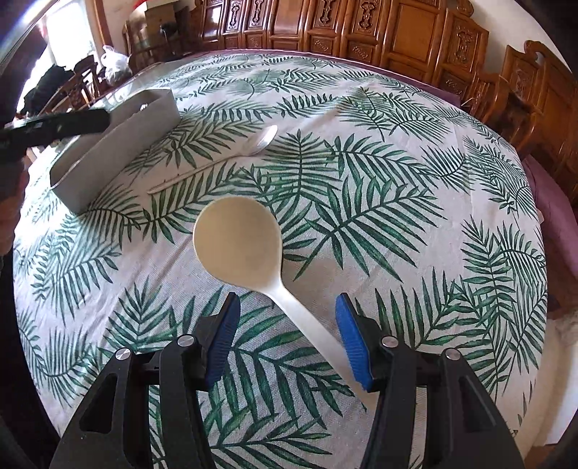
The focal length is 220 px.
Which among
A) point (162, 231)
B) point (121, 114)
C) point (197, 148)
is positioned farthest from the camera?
point (121, 114)

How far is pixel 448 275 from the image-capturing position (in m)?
0.136

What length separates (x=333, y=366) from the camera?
11.2cm

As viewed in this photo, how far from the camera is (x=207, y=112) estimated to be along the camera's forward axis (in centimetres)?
26.7

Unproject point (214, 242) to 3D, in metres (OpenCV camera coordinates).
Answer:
(-0.046, 0.000, 0.133)

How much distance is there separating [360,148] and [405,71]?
97.7 cm

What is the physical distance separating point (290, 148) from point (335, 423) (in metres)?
0.228

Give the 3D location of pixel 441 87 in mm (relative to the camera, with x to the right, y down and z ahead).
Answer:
(701, -712, 636)

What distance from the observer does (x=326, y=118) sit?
241 millimetres

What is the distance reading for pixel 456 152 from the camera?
215 millimetres

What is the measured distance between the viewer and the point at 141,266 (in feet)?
0.482

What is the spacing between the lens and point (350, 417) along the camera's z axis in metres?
0.095

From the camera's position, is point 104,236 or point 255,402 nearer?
point 255,402

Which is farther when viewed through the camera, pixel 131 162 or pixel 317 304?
pixel 131 162

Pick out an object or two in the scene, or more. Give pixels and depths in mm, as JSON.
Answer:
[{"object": "cream plastic serving spoon", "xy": [238, 242], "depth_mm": 137}, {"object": "tray", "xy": [119, 144], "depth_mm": 191}]

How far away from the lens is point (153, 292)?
13.7 centimetres

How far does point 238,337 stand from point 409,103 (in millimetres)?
415

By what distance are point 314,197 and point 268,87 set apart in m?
0.265
